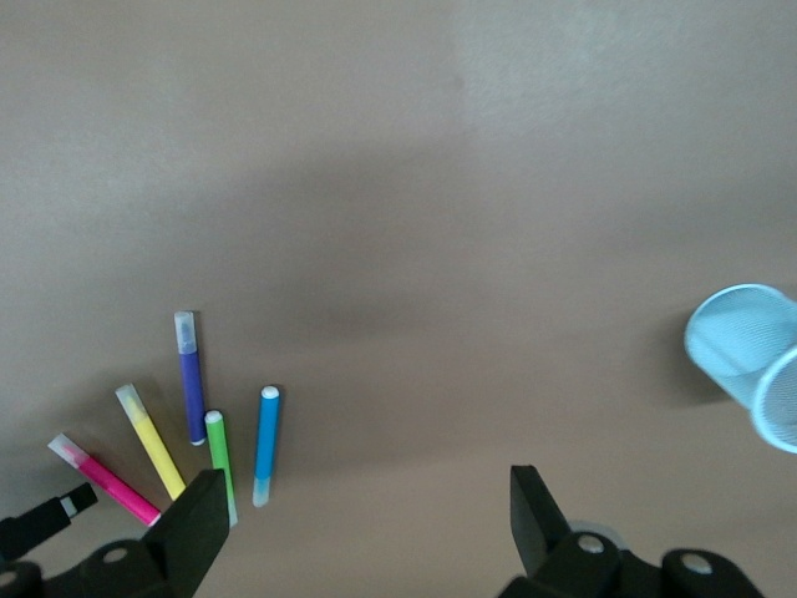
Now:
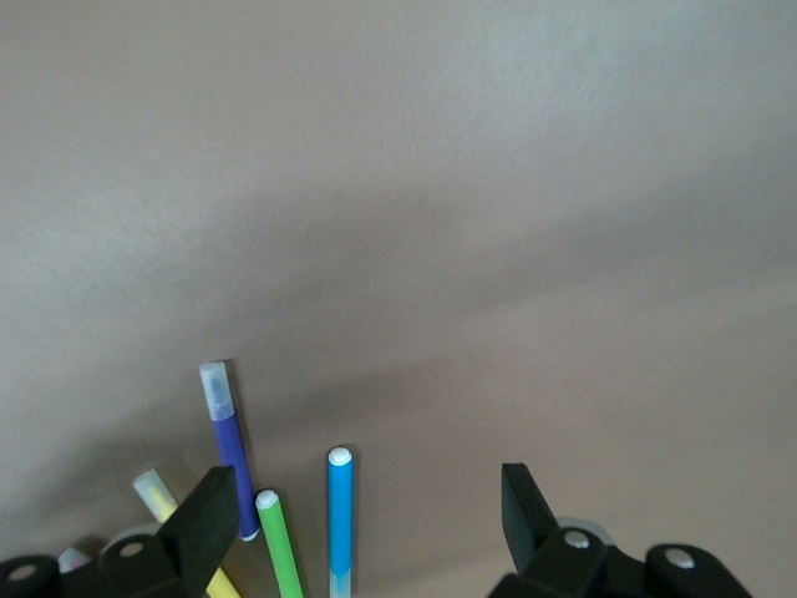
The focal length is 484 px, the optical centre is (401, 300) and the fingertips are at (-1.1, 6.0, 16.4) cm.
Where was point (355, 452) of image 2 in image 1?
[283, 391]
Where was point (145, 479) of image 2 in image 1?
[124, 389]
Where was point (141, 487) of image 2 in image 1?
[121, 395]
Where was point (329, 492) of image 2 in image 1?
[259, 417]
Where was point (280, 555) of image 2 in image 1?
[219, 458]
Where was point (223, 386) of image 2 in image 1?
[190, 330]
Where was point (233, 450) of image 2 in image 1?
[192, 377]
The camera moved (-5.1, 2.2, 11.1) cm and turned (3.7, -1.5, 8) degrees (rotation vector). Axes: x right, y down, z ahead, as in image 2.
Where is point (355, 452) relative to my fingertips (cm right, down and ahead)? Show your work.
Match in image 1: (283, 391)
Lens distortion: small
With the camera's turn undone = (283, 391) rotated by (-3.7, 1.5, -8) degrees = (311, 438)
Parallax in x = 311 − 355 = -44 px
Pixels from centre = 311 − 401 = -90 px
Depth = (focal length × move right − pixels from centre × move ahead) / parallax = (484 × (-5.1) − (-90) × 11.1) / (-44) = (-2468.4 − (-999)) / (-44) = -1469.4 / (-44) = 33.4 cm
Right of the camera = (x − centre x) × depth / focal length = (355 − 401) × 33.4 / 484 = -3.2 cm
Down from the camera = (y − centre y) × depth / focal length = (452 − 300) × 33.4 / 484 = 10.5 cm
Offset = (right, down, depth) − fingertips = (-3.2, 10.5, 33.4) − (-1.1, 6.0, 16.4) = (-2.1, 4.5, 17.0) cm
If I closed now, would that point be between the fingertips? no
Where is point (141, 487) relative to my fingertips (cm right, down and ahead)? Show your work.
Match in image 1: (121, 395)
Lens distortion: small
With the camera's turn undone = (121, 395) rotated by (-3.7, 1.5, -8) degrees = (151, 464)
Parallax in y = 464 − 487 = -23 px
Pixels from centre = 464 − 300 = 164 px
Depth = (focal length × move down − pixels from centre × move ahead) / parallax = (484 × 2.2 − 164 × 11.1) / (-23) = (1064.8 − 1820.4) / (-23) = -755.6 / (-23) = 32.9 cm
Right of the camera ≈ -17.9 cm
Down from the camera ≈ 12.9 cm
Offset = (right, down, depth) − fingertips = (-17.9, 12.9, 32.9) − (-1.1, 6.0, 16.4) = (-16.8, 6.9, 16.5) cm
If I closed now, would that point be between the fingertips? no
